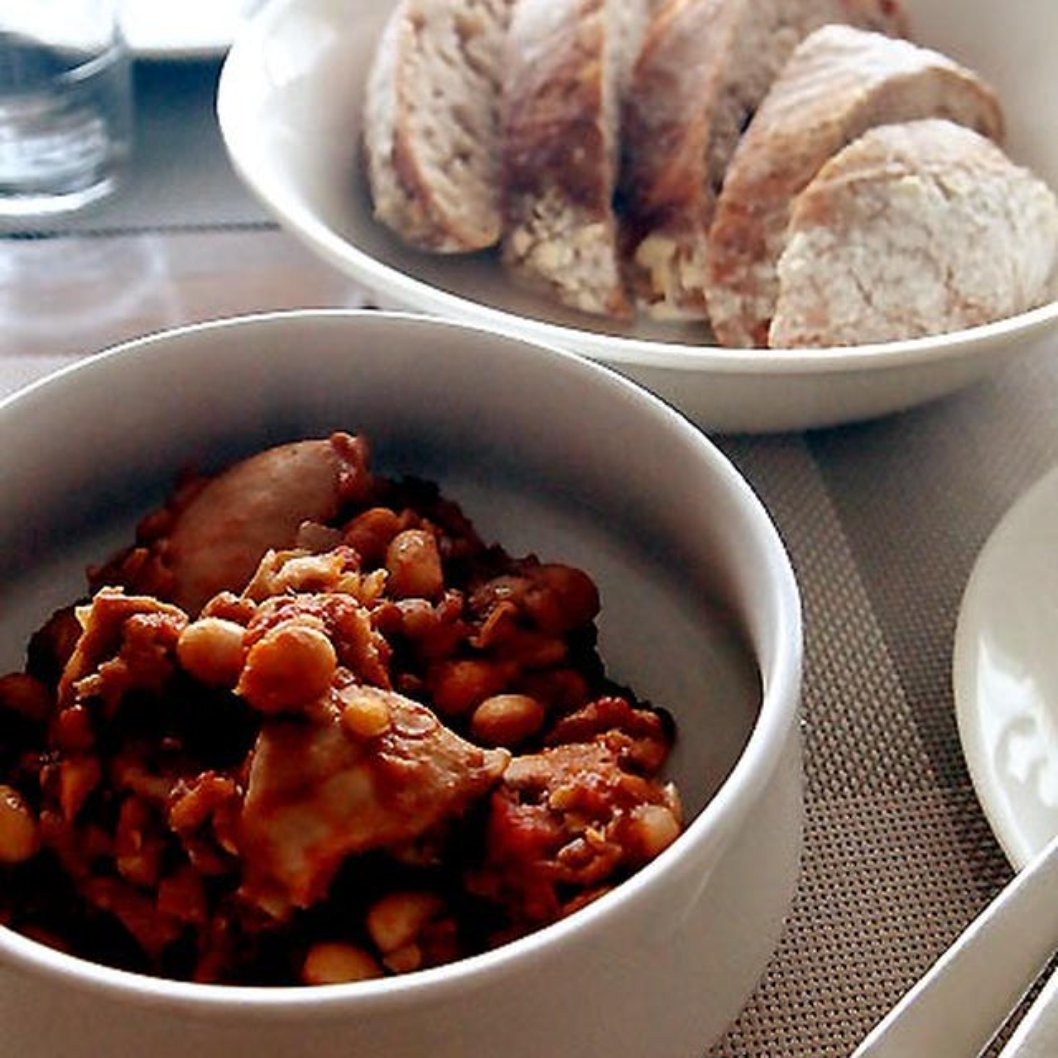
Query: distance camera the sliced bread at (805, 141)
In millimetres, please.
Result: roughly 646 millimetres
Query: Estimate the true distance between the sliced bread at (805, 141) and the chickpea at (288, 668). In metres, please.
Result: roughly 0.275 metres
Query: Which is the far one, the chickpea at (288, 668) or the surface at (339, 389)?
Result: the surface at (339, 389)
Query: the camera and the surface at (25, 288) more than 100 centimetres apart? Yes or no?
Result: no
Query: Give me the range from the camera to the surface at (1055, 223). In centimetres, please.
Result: roughly 66.0 centimetres
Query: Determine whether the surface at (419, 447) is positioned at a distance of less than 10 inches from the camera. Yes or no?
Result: no
